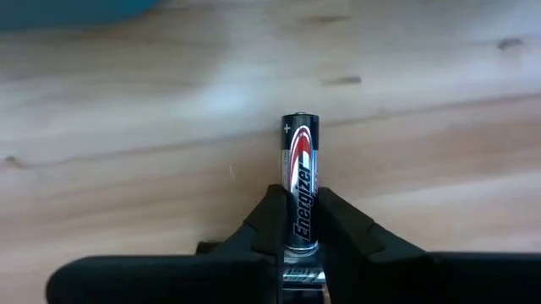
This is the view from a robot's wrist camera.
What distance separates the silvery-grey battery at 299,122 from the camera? about 8.8 cm
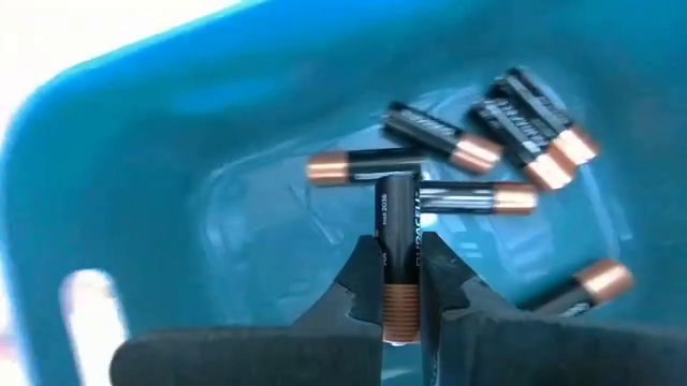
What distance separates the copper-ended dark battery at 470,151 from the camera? about 14.0 cm
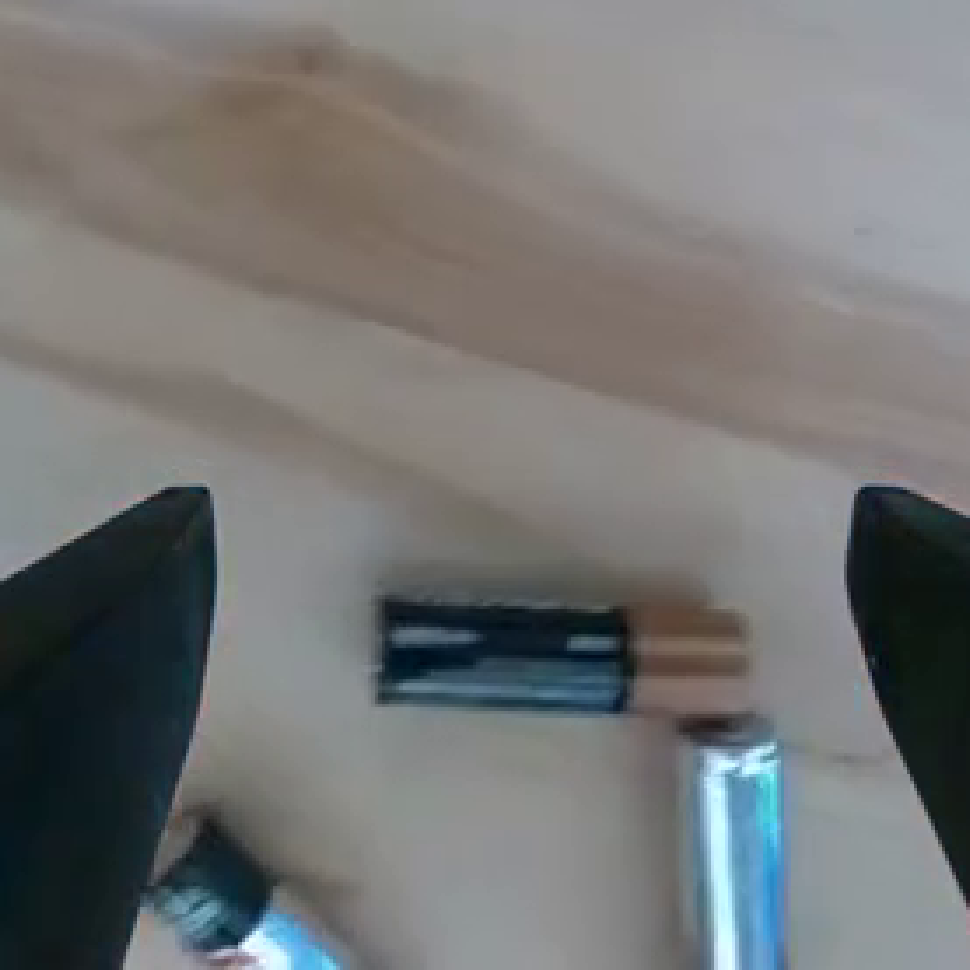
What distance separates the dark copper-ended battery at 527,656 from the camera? about 14.7 cm
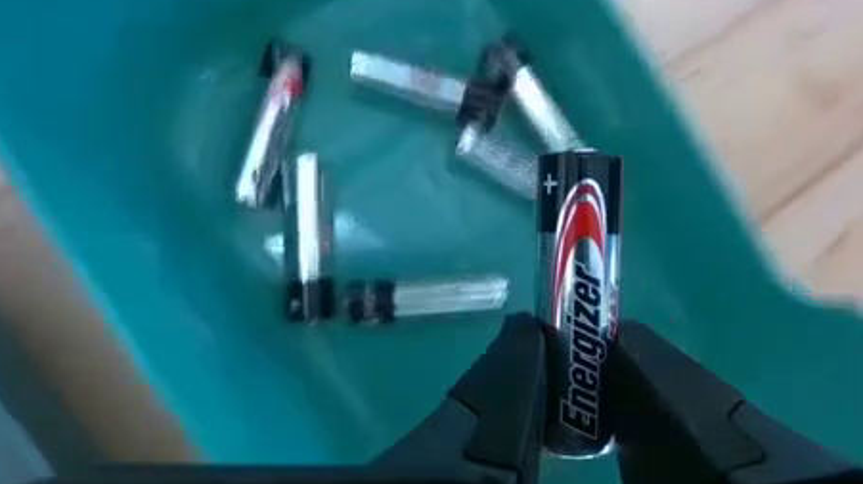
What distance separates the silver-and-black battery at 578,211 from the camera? about 9.4 cm
